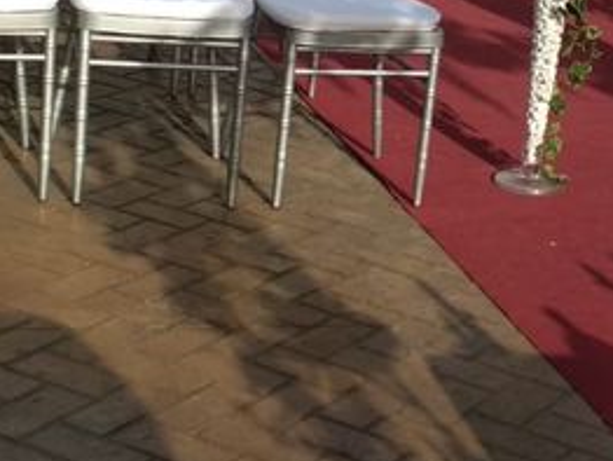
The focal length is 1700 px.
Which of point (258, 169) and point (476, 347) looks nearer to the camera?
point (476, 347)

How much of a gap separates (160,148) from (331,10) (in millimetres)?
938

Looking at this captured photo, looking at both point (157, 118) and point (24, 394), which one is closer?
point (24, 394)

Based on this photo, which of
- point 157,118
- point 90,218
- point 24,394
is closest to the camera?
point 24,394

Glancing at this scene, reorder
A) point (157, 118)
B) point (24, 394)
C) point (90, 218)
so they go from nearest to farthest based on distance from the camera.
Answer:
point (24, 394) < point (90, 218) < point (157, 118)

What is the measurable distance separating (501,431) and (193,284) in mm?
1026

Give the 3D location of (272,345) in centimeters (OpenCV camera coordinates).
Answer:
(-8, 28, 418)

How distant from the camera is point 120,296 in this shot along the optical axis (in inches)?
172

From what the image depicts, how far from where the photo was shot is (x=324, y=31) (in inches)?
190

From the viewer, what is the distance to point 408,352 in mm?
4210

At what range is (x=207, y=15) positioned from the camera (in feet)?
15.6

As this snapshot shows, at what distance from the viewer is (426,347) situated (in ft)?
13.9

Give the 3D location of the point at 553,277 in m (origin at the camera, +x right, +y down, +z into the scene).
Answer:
(0.69, 0.13, 4.76)

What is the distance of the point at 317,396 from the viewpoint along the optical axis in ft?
12.9

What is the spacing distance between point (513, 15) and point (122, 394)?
4499 millimetres

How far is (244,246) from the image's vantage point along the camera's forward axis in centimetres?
478

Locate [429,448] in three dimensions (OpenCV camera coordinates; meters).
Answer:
(0.27, 0.47, 3.74)

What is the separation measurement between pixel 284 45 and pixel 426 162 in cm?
76

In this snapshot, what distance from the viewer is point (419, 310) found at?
176 inches

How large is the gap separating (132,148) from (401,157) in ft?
2.90

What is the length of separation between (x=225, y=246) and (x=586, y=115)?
211 cm

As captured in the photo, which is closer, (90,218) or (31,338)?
(31,338)

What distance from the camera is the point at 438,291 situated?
4606 millimetres
